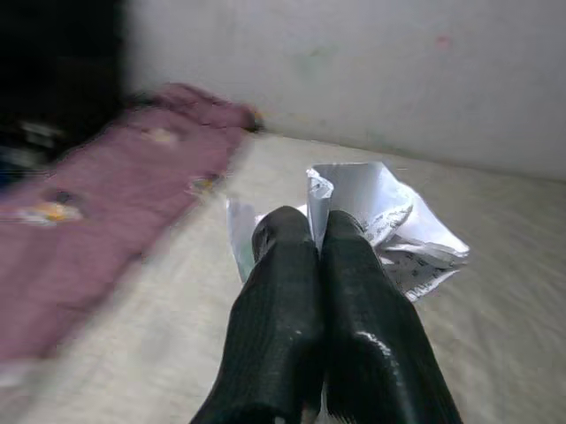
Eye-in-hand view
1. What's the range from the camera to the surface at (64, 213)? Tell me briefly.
Estimated at 75.8 cm.
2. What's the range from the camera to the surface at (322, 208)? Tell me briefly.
Estimated at 8.5 cm.
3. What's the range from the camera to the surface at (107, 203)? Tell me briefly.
Estimated at 78.9 cm.
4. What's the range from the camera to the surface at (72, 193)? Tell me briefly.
Estimated at 82.4 cm.
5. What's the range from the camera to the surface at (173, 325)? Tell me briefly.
Estimated at 56.3 cm.
